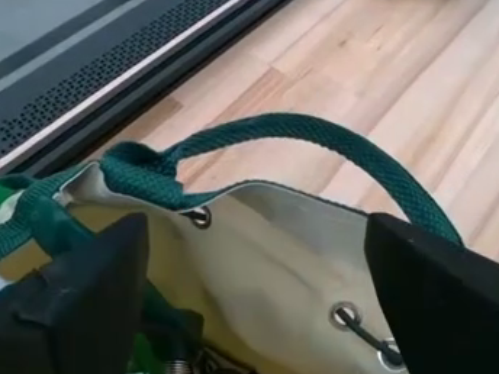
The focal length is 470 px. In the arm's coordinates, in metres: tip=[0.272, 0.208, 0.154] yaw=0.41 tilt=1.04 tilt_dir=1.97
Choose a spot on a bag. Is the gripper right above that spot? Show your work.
Bag: pixel (287, 255)
Spot straight below the gripper: (246, 326)
Gap right in the picture ≈ 0.013 m
Gap up in the picture ≈ 0.014 m
Picture right, in the arm's axes = (cos(yaw), sin(yaw)) = (cos(0.41), sin(0.41)) = (0.917, 0.399)
Picture up, in the arm's axes = (-sin(yaw), cos(yaw)) = (-0.399, 0.917)
Move = gap right · picture right + gap up · picture up = 0.013 · (0.917, 0.399) + 0.014 · (-0.399, 0.917) = (0.006, 0.018) m
Target = tip + move = (0.272, 0.208) + (0.006, 0.018) = (0.278, 0.226) m
Length of the move = √(0.006² + 0.018²) = 0.019 m
Lined up (within 0.02 m)? 0.019 < 0.02, so yes
